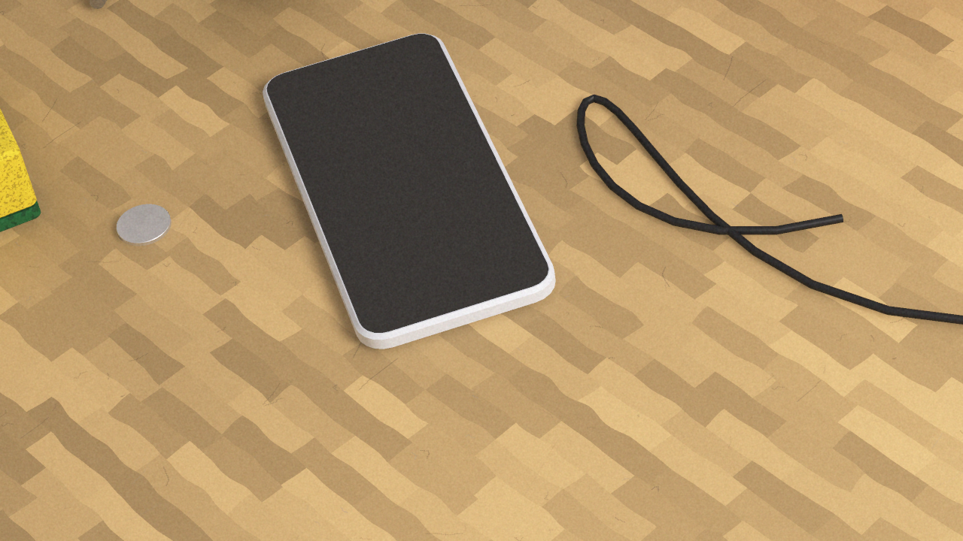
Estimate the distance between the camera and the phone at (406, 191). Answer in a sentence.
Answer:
Relative to the camera, the phone at (406, 191) sits at a depth of 94.0 centimetres.
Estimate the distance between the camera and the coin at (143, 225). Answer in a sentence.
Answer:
Relative to the camera, the coin at (143, 225) sits at a depth of 95.3 centimetres.
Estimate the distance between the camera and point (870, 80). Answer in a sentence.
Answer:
Relative to the camera, point (870, 80) sits at a depth of 96.6 centimetres.
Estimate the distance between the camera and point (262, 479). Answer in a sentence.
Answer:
Relative to the camera, point (262, 479) sits at a depth of 85.9 centimetres.
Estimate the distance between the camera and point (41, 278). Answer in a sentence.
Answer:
Relative to the camera, point (41, 278) sits at a depth of 94.2 centimetres.
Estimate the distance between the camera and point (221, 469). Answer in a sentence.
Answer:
Relative to the camera, point (221, 469) sits at a depth of 86.4 centimetres.
